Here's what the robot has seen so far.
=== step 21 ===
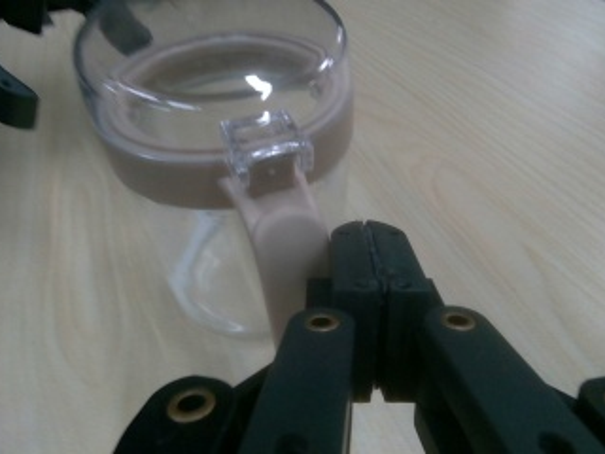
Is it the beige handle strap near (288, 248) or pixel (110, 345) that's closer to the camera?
the beige handle strap near (288, 248)

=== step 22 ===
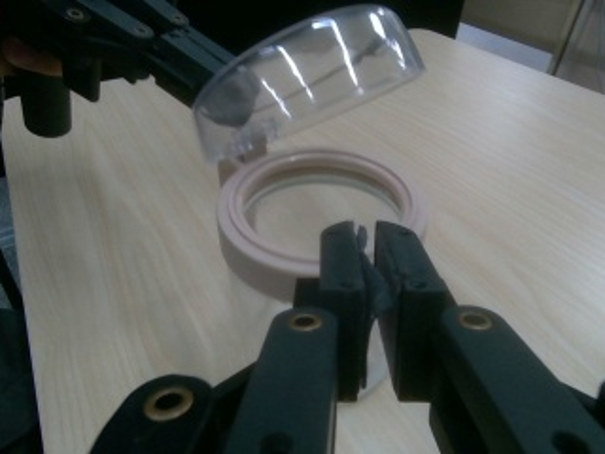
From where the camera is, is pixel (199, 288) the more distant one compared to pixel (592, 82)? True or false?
false

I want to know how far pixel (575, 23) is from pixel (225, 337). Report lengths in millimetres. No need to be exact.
1711mm

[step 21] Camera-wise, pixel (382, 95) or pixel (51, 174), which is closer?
pixel (51, 174)

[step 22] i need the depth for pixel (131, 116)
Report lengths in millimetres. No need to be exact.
408mm

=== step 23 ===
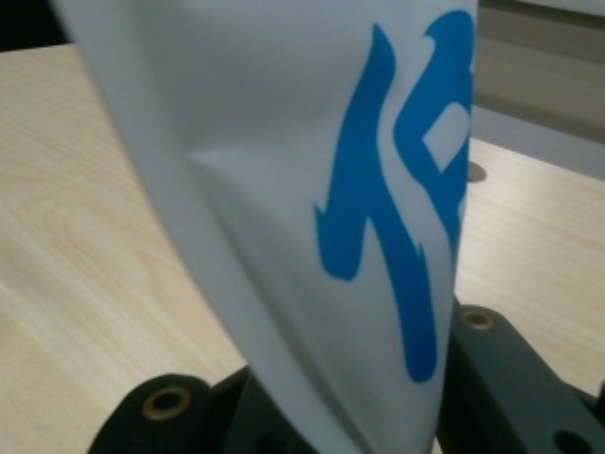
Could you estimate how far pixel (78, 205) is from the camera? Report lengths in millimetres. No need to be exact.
284mm

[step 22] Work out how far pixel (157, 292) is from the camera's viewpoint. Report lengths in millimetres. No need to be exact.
242mm

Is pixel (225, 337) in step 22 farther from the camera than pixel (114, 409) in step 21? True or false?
true

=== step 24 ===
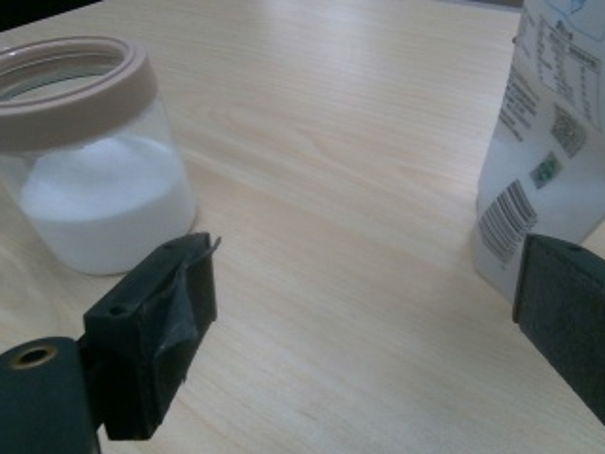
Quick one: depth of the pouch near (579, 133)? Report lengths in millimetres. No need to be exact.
136mm

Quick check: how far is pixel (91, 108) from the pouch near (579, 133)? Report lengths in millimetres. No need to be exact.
177mm

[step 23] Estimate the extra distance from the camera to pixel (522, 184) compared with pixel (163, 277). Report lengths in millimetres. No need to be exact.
111mm

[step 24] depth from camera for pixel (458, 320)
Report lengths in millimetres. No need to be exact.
178mm

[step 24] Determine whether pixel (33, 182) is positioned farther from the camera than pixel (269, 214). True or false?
false

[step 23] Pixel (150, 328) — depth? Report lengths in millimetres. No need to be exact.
207mm

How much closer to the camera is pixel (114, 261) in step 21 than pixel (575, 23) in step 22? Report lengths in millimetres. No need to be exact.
1173mm

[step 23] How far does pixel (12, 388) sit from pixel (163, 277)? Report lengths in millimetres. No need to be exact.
82mm

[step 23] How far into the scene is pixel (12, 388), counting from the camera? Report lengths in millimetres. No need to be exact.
178mm

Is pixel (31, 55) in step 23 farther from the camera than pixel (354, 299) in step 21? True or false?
true

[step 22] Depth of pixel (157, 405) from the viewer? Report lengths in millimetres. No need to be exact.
57mm

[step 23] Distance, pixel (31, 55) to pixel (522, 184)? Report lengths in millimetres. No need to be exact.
576mm

